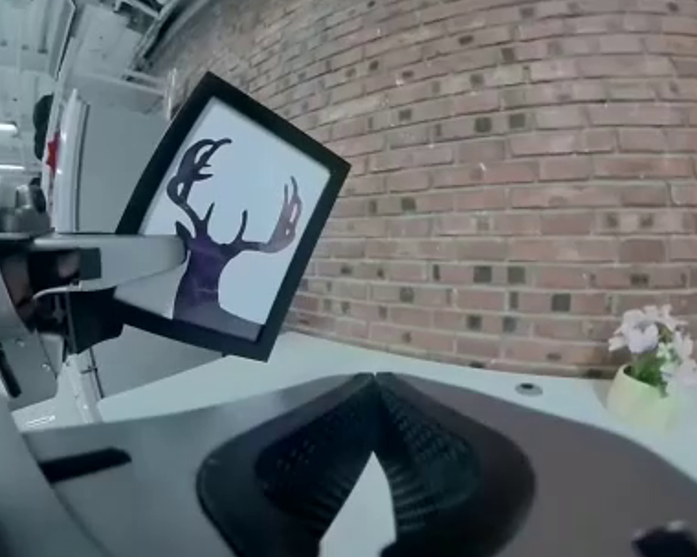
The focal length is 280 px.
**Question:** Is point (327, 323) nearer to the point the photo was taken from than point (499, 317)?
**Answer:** No

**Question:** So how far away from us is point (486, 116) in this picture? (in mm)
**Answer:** 514

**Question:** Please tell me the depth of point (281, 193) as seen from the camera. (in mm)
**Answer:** 210

